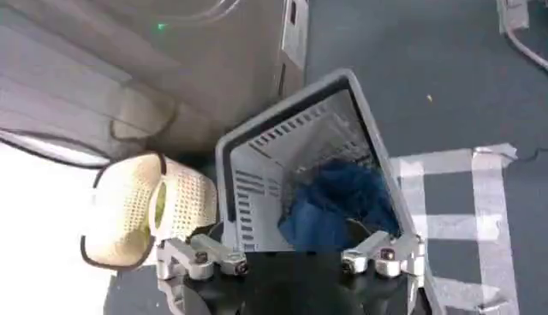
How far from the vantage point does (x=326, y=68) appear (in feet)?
1.724

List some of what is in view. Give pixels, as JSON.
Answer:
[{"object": "grey laundry basket", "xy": [257, 162]}]
